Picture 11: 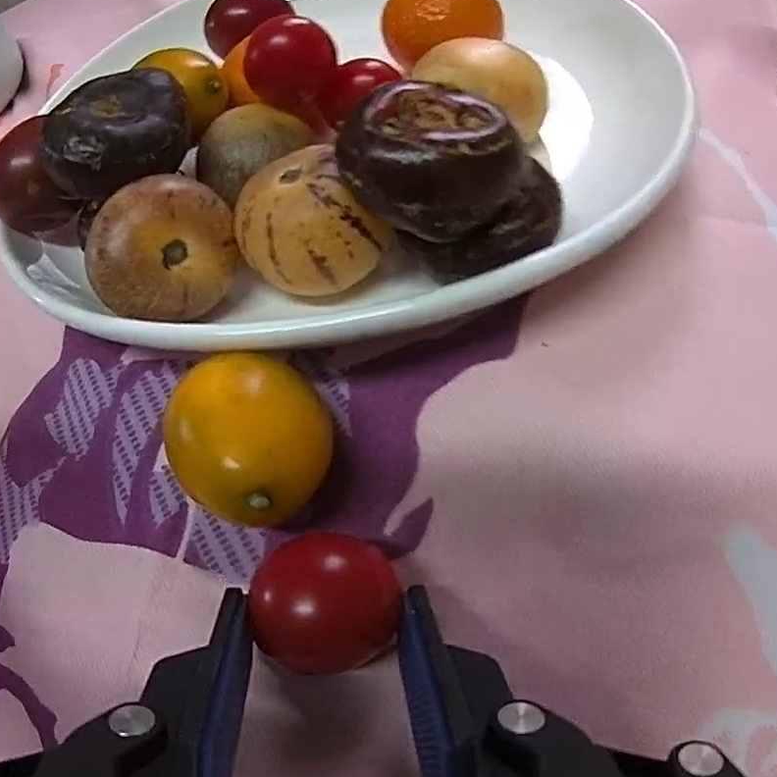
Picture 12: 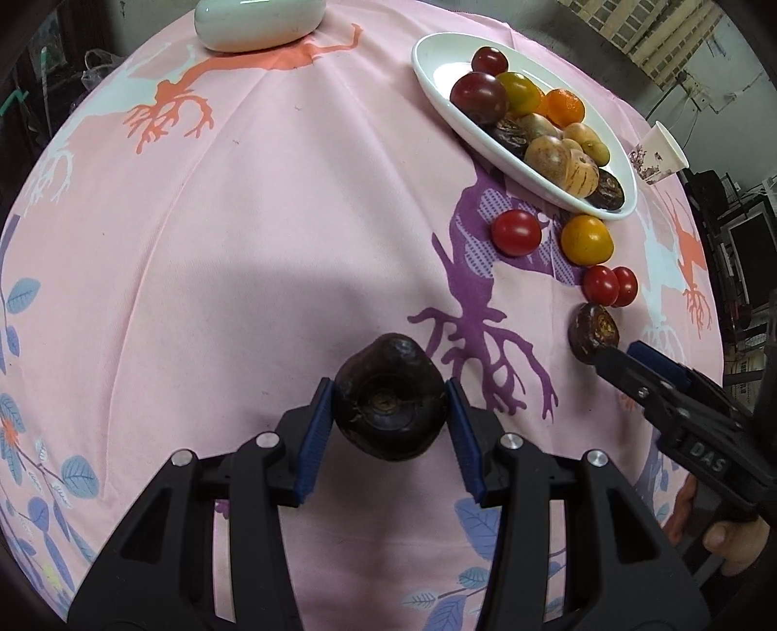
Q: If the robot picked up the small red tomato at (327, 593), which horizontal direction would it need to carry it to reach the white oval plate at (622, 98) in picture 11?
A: Right.
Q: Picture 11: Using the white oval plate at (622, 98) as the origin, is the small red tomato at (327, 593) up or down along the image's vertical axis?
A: Down.
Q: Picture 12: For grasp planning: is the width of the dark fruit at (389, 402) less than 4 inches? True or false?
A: True.
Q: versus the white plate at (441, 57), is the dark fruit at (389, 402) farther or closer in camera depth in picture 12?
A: Closer.
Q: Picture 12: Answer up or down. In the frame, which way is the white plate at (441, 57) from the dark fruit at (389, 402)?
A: Up.
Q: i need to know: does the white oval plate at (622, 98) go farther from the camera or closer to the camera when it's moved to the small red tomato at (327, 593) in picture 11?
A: Closer.
